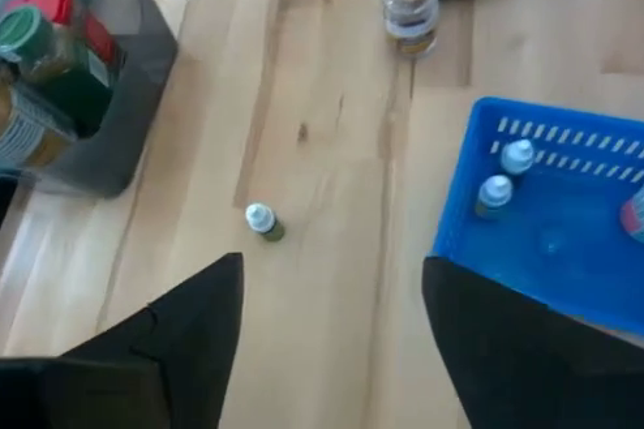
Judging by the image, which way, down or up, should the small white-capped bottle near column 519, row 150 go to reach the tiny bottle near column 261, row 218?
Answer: Down.
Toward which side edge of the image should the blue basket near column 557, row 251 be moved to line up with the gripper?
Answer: Left.
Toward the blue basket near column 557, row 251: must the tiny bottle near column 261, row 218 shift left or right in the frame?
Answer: Right.
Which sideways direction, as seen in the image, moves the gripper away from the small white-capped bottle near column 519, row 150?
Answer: Left.
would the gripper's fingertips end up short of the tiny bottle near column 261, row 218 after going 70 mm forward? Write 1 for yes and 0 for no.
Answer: 1
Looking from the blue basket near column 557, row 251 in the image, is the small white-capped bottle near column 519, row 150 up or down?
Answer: Up.
